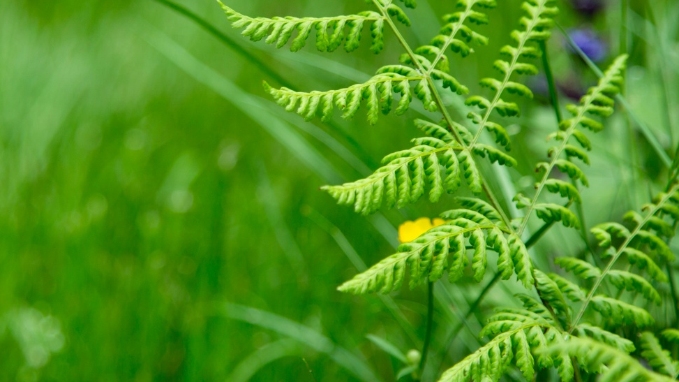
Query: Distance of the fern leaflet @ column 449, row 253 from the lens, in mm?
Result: Approx. 271 mm.
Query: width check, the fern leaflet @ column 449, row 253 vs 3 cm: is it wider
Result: No.
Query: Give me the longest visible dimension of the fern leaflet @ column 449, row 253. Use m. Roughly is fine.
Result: Approx. 0.05 m.
